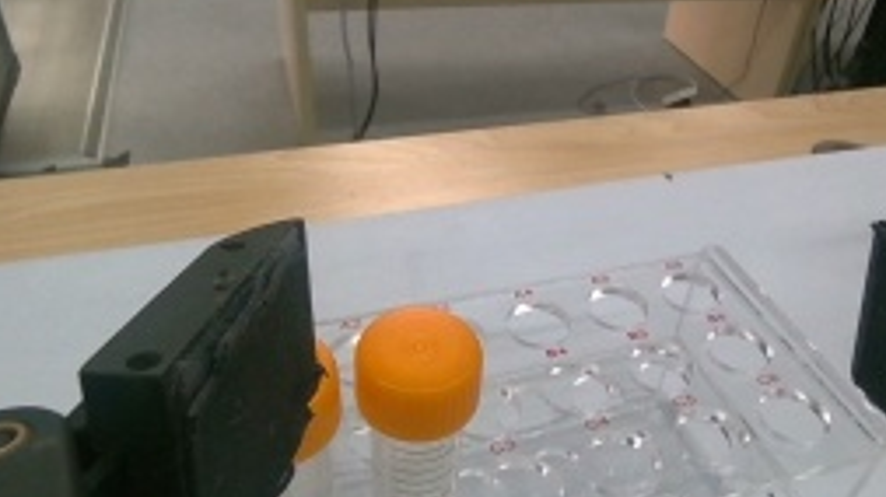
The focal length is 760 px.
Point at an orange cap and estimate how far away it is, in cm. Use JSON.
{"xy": [418, 362], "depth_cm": 12.1}
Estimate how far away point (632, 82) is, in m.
2.115
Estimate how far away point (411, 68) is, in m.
2.066
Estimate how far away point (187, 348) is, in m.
0.066
